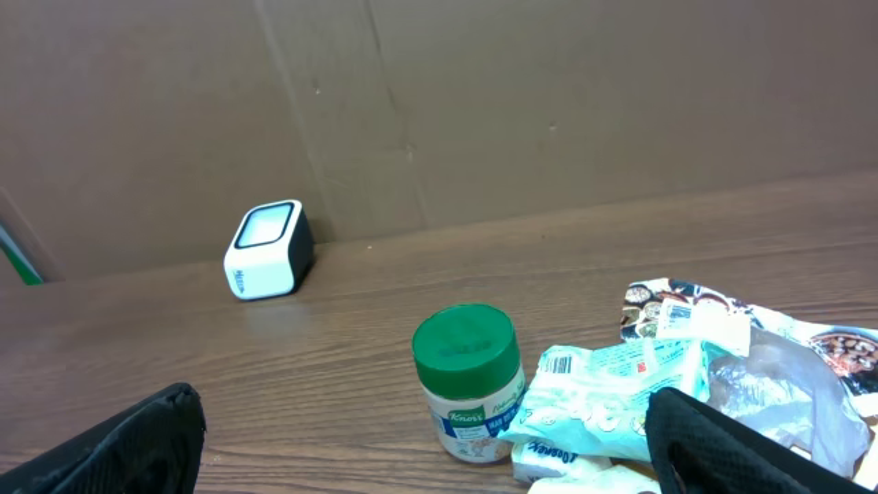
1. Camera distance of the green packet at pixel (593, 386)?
25.5 centimetres.
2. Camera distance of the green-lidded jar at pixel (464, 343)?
27.1 centimetres.
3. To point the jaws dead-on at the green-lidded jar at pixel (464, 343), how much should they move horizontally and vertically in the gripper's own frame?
1.7 centimetres right, 9.6 centimetres down.
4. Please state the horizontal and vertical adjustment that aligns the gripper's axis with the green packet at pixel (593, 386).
9.0 centimetres right, 10.9 centimetres down.
